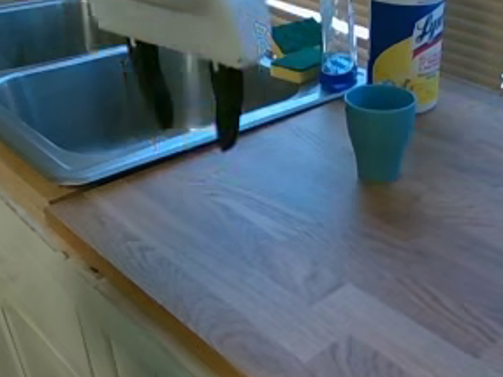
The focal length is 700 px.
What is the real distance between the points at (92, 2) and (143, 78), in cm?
8.1
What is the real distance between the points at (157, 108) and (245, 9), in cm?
18.2
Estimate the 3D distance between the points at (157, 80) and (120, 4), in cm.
7.9
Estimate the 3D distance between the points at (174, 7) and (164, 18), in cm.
2.0
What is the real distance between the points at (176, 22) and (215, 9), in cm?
5.0
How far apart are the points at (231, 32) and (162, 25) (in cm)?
8.5
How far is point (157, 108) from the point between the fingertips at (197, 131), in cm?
4.6
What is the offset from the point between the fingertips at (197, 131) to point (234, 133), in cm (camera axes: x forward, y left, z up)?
-2.8, -4.1, -0.5
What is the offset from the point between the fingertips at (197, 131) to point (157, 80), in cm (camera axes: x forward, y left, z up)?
-1.0, 3.7, 4.8
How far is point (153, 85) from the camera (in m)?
0.675
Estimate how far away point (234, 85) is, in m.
0.625
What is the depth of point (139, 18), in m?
0.623
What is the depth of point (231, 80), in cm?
61.7
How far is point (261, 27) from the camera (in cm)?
57.0
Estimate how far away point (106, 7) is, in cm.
64.4
